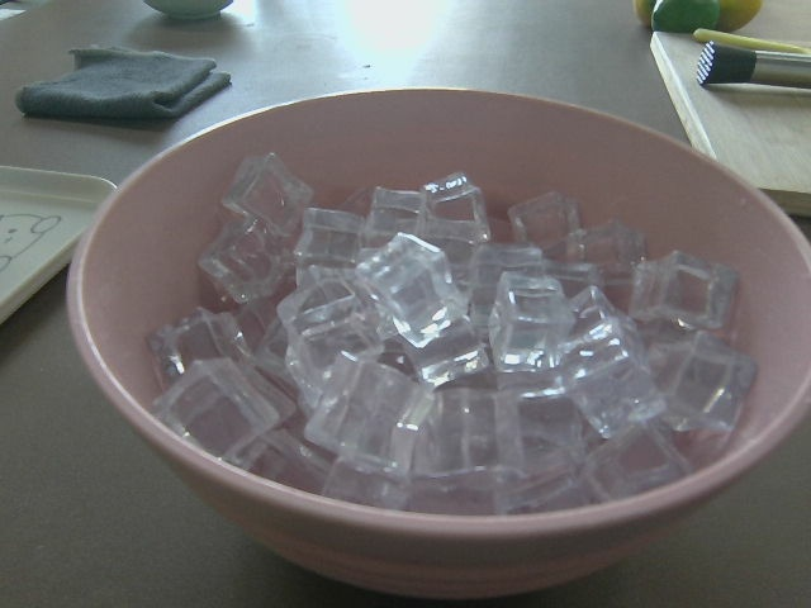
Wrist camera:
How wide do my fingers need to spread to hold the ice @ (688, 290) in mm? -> 31 millimeters.
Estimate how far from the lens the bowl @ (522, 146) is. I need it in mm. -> 240 millimeters.
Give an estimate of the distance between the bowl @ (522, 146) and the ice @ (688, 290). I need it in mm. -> 91 millimeters.
